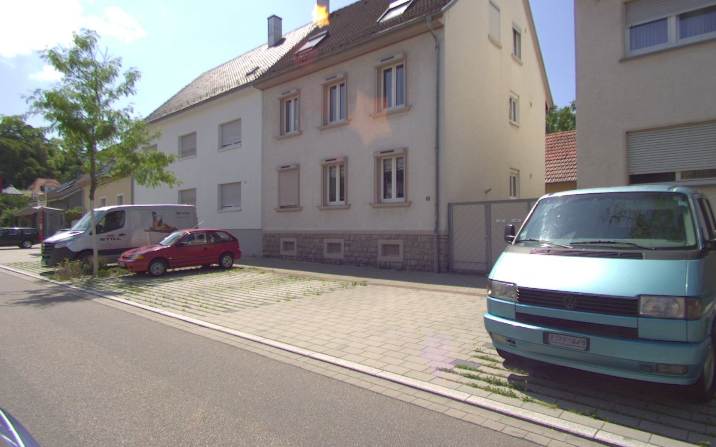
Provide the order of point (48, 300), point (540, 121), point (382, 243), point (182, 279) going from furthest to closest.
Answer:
point (540, 121), point (382, 243), point (182, 279), point (48, 300)

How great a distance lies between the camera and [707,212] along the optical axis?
4.51m

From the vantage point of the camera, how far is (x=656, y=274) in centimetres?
346

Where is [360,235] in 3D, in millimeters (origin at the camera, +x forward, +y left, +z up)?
(14498, -97, -414)

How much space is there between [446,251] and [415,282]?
167cm

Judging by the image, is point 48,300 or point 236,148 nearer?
point 48,300

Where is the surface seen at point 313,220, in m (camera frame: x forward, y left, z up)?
(16.10, 1.66, 0.11)

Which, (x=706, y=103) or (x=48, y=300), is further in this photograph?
(x=48, y=300)

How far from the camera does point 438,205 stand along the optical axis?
1247 centimetres

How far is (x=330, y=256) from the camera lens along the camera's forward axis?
1545 cm

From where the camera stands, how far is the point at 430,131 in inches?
504

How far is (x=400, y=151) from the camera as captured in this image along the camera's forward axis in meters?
13.3

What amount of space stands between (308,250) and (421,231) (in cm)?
501

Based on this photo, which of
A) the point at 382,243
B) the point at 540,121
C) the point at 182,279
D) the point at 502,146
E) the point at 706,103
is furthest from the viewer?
the point at 540,121

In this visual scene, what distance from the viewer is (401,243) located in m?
13.4

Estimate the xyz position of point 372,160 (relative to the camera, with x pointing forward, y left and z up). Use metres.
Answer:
(14.25, -0.49, 2.04)

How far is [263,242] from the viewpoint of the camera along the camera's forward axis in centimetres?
1805

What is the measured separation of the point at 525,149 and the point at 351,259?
8.74 metres

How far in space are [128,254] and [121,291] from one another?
2656mm

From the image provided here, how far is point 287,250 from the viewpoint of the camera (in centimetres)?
1729

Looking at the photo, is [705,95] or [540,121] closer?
[705,95]

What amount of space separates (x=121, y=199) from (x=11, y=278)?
1475 centimetres

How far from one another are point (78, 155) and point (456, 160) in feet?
39.7
